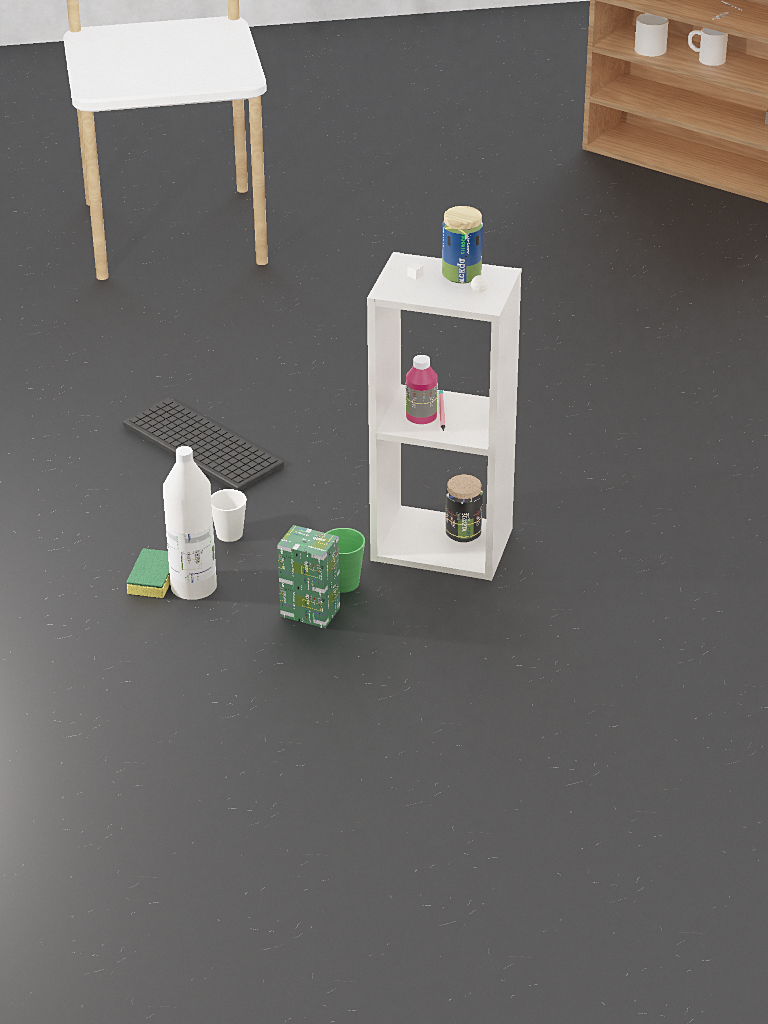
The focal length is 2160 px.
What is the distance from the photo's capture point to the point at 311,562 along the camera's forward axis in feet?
12.95

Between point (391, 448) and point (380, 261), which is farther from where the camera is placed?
point (380, 261)

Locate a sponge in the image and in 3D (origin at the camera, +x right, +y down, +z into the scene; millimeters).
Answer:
(150, 574), at (-445, 119, 4114)

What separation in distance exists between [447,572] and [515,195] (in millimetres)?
1577

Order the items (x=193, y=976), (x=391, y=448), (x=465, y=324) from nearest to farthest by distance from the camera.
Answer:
(x=193, y=976) → (x=391, y=448) → (x=465, y=324)

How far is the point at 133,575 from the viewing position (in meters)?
4.11

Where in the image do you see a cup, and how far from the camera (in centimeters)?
(228, 514), 419.8 centimeters

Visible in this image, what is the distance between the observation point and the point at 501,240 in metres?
5.24

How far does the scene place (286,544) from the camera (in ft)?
12.98

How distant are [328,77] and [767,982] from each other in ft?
11.14

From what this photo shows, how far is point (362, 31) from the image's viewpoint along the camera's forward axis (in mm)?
6266

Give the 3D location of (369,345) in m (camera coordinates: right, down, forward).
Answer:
(-0.026, -0.301, 3.910)

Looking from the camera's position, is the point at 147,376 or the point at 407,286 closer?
the point at 407,286

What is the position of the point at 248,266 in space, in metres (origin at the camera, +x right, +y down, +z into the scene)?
(-0.323, -0.585, 5.143)

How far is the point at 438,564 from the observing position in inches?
163.81

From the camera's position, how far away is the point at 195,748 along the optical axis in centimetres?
375.8

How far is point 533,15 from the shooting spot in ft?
20.84

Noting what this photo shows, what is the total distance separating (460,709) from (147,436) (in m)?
1.07

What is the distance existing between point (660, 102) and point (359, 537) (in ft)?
6.36
